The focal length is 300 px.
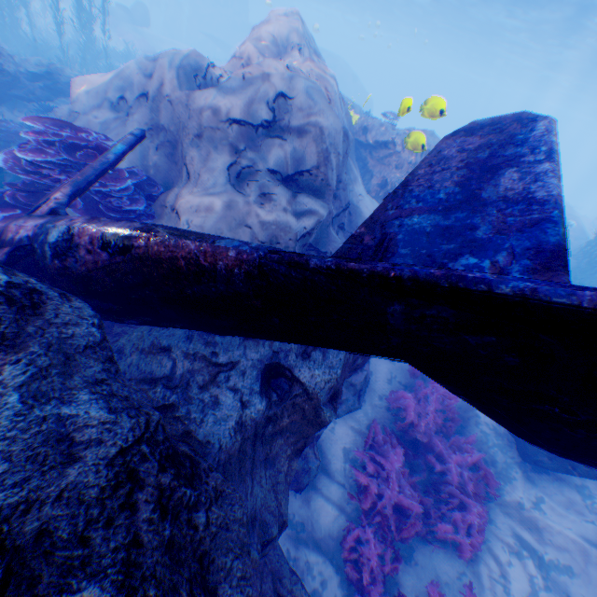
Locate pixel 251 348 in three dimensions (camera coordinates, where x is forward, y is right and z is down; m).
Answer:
(3.66, -0.58, 0.61)

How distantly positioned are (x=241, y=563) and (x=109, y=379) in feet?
5.76

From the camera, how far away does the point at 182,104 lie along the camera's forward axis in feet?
20.3

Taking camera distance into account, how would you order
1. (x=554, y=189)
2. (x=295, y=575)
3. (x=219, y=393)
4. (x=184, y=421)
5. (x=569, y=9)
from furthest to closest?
(x=569, y=9), (x=295, y=575), (x=219, y=393), (x=184, y=421), (x=554, y=189)

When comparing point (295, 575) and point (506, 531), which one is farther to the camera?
point (506, 531)

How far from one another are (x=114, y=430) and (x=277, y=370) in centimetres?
198

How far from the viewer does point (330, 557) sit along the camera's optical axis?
17.3 feet

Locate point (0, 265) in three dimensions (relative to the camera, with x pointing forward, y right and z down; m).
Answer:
(2.33, -2.33, -0.26)

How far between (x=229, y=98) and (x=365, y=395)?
7.07 m

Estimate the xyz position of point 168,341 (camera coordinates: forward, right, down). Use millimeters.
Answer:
(3457, -1507, 502)

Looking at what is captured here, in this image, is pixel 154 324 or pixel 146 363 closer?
pixel 154 324

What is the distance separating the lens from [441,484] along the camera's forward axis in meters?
6.29

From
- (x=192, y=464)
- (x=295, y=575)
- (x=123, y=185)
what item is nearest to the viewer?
(x=192, y=464)

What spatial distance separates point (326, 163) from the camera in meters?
5.82

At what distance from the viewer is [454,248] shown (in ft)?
6.68

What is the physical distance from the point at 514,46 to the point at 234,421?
1894 inches

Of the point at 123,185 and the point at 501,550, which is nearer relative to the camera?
the point at 123,185

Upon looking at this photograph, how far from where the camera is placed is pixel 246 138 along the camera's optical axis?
5.91 metres

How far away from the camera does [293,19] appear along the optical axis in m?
10.1

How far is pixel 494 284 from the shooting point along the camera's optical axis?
116 cm

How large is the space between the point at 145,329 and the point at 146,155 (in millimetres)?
4942

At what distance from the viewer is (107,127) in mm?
7078

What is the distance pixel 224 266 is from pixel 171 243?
20.7 inches
